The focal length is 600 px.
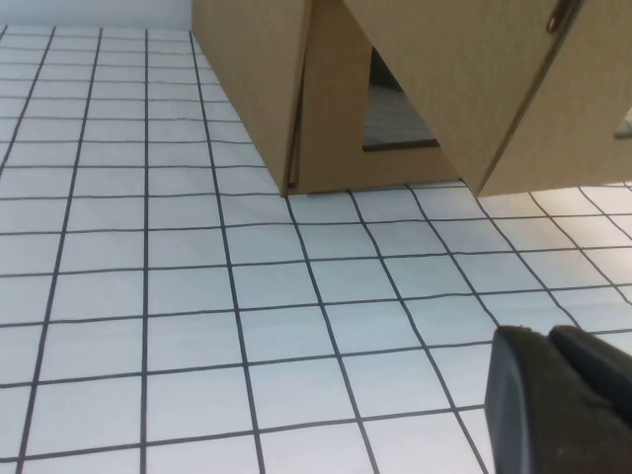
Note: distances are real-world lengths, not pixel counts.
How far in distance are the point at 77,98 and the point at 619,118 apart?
392mm

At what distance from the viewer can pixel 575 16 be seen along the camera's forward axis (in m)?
0.168

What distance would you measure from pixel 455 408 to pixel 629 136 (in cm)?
13.6

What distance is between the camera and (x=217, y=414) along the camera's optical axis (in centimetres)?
25.7

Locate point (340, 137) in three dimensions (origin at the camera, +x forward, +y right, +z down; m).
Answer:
(0.371, 0.019, -0.067)

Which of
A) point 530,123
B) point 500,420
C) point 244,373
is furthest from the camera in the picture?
point 244,373

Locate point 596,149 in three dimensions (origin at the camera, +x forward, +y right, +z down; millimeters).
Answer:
(222, 106, -35)

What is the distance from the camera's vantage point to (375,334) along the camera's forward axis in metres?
0.305

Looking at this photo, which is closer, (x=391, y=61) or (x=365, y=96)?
(x=391, y=61)

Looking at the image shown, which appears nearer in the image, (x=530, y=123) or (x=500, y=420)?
(x=500, y=420)

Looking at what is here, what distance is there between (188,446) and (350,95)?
0.714 feet

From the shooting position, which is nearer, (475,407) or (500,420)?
(500,420)

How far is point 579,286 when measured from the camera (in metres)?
0.357

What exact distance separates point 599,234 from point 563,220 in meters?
0.024

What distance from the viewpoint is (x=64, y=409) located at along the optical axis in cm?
25.0

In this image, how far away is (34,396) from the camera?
254mm

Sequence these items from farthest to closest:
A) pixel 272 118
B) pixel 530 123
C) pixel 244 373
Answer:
pixel 272 118
pixel 244 373
pixel 530 123

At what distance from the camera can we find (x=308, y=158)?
1.226 ft

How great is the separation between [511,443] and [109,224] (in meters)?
0.294

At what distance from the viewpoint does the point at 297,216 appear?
37.7cm

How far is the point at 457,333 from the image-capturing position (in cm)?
31.3

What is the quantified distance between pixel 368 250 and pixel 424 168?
3.37 inches

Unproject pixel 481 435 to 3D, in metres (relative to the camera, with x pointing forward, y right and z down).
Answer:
(0.264, 0.075, 0.084)
